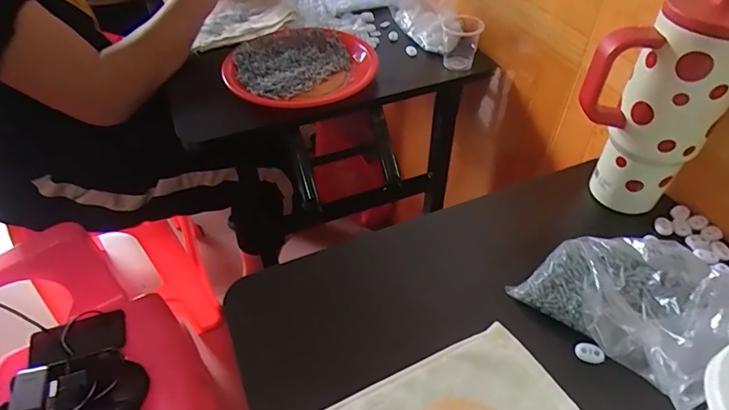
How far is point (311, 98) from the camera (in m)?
0.706
